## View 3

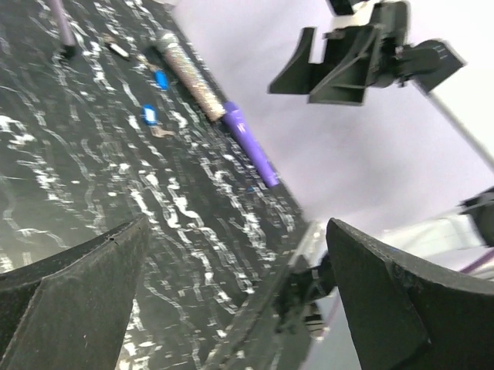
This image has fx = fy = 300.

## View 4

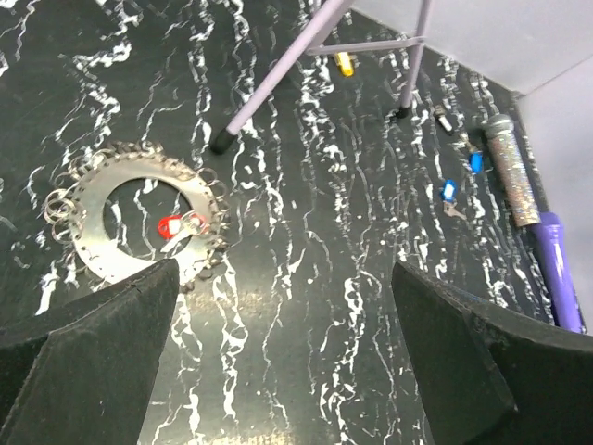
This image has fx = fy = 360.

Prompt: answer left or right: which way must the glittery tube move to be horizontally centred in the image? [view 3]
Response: Right.

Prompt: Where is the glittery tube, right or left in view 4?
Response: Right.

